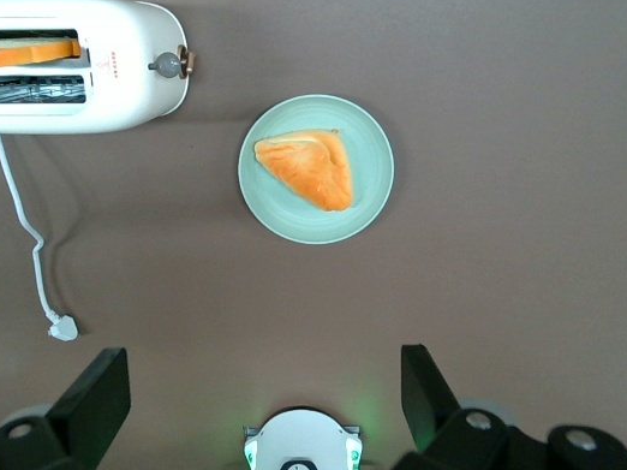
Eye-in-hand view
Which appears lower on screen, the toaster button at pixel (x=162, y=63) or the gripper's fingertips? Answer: the gripper's fingertips
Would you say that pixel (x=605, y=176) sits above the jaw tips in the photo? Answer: yes
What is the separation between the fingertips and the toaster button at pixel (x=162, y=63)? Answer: 0.355 metres
